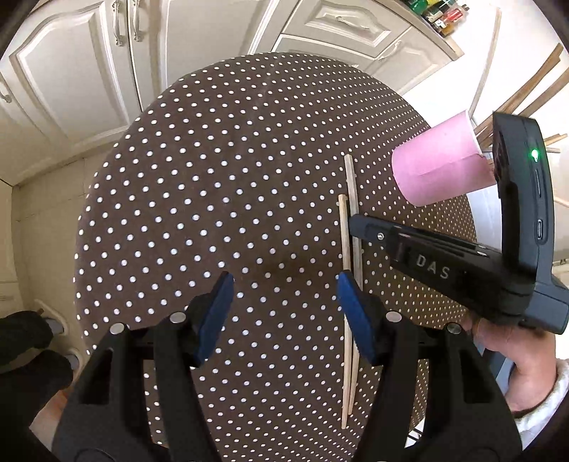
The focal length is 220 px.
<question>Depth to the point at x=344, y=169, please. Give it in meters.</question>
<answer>0.191 meters</answer>
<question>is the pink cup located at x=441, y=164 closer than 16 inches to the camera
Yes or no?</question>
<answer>Yes</answer>
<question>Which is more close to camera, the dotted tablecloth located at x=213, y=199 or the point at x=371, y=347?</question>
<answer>The point at x=371, y=347</answer>
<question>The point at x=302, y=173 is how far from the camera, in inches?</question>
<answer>6.8 inches</answer>
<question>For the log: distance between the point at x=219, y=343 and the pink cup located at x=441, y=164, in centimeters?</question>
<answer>23.8 centimeters</answer>
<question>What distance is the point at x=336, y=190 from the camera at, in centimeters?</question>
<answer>18.2 centimeters</answer>
